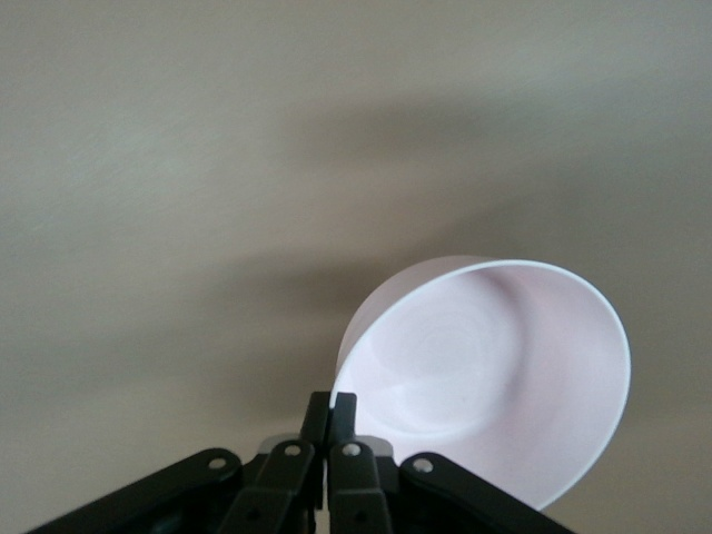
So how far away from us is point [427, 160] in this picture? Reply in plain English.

Around 25.8 centimetres.

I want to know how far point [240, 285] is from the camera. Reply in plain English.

The camera is 26.5 centimetres from point [240, 285].

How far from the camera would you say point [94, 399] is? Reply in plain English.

27.3 centimetres, roughly.

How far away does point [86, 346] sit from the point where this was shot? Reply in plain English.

26.4 centimetres.

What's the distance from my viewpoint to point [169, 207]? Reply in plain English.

The camera is 24.8 centimetres from point [169, 207].

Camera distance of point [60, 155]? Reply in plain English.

Roughly 23.4 centimetres from the viewpoint.

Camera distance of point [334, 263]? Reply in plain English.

26.8 centimetres or so.

